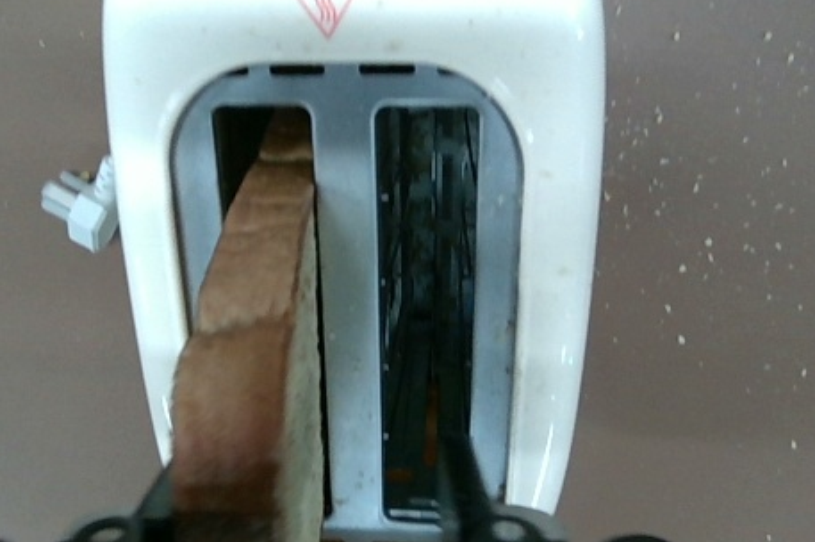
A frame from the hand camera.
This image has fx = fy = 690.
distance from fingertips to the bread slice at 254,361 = 0.05 metres.
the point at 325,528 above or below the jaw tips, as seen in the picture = Below.
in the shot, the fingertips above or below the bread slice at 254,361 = Below.
